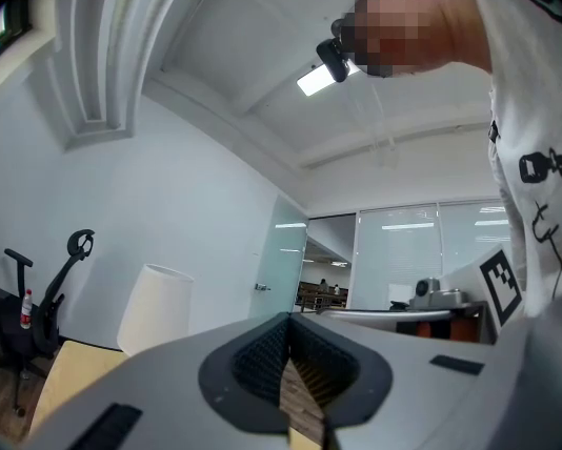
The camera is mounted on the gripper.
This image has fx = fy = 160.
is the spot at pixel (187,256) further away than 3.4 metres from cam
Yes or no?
No

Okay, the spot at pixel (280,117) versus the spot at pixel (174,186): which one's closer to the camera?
spot at pixel (174,186)

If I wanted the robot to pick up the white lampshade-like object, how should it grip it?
Gently, without crushing its sides

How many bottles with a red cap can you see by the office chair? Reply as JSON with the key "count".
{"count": 1}

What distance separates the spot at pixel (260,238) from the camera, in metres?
2.0

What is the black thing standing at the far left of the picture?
It is an office chair with armrests and a headrest.

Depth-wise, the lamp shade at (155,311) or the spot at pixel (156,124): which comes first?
lamp shade at (155,311)

